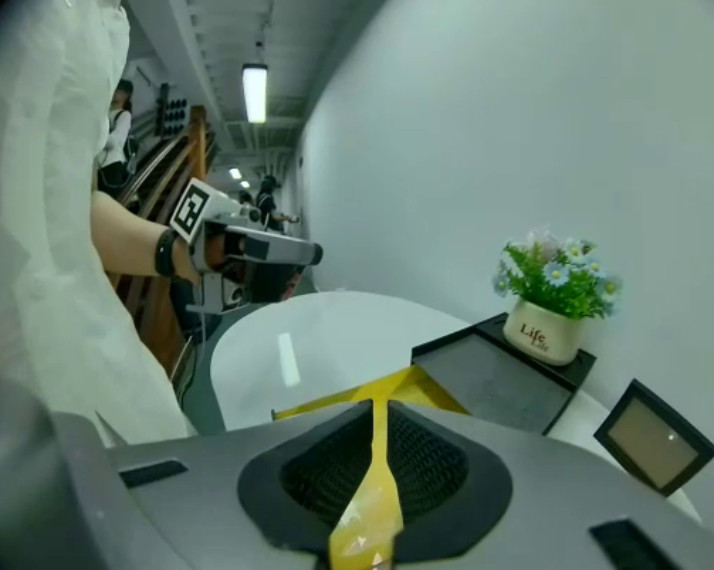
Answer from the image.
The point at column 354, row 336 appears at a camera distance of 49 cm.
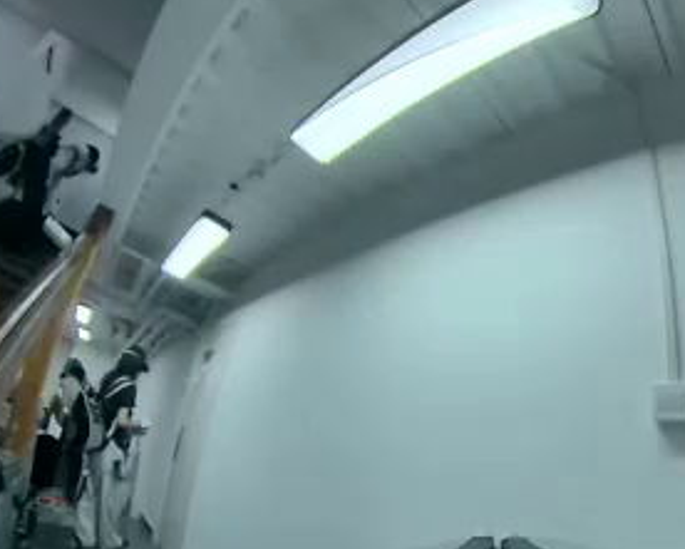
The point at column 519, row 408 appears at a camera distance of 87 cm.
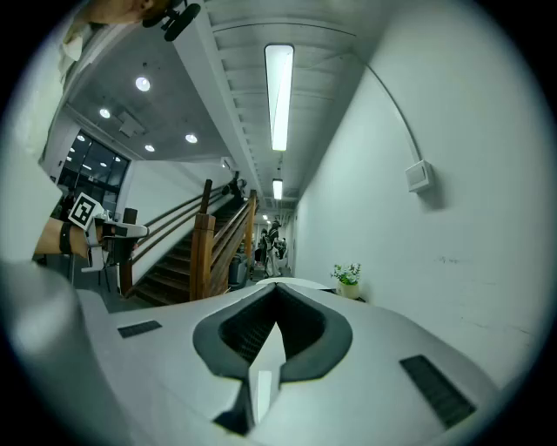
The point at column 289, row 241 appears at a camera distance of 403 cm.
